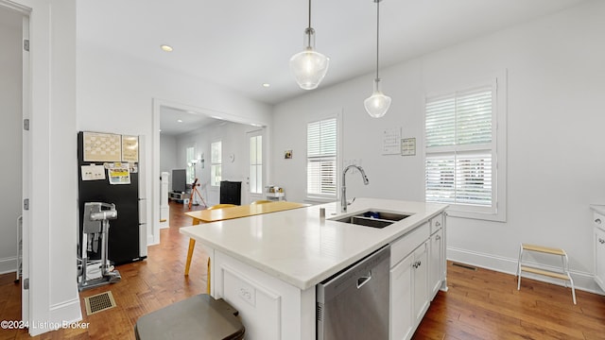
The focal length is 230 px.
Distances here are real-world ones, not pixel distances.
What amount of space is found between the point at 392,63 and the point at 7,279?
18.0 feet

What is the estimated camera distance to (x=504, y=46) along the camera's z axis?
2.73 meters

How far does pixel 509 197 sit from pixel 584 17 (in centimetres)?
193

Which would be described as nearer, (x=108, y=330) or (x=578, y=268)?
(x=108, y=330)

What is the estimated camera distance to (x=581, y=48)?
235 centimetres

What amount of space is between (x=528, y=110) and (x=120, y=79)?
17.3 ft

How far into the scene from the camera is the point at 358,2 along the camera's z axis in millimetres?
2277

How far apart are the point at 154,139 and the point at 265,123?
2.40 meters

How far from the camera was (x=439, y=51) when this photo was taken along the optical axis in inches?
126

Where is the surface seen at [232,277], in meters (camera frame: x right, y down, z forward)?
(-0.32, 0.49, 1.07)

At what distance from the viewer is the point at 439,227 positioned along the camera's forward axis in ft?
7.01

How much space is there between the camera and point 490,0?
2.26m

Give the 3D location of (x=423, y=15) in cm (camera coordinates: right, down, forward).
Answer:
(128, -164, 247)

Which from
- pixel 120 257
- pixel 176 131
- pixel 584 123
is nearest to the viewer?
pixel 584 123

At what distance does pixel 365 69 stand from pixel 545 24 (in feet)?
6.68

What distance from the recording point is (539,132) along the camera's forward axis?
254cm

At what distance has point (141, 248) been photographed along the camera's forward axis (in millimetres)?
3133

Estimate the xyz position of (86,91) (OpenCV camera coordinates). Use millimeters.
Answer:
(-2889, -1056, 3117)

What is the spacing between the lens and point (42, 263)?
172 cm

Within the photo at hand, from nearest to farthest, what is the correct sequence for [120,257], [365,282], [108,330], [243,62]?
[365,282] < [108,330] < [120,257] < [243,62]

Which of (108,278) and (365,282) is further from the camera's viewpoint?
(108,278)

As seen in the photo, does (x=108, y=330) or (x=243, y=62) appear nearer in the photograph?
(x=108, y=330)

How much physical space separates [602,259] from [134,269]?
15.6 feet
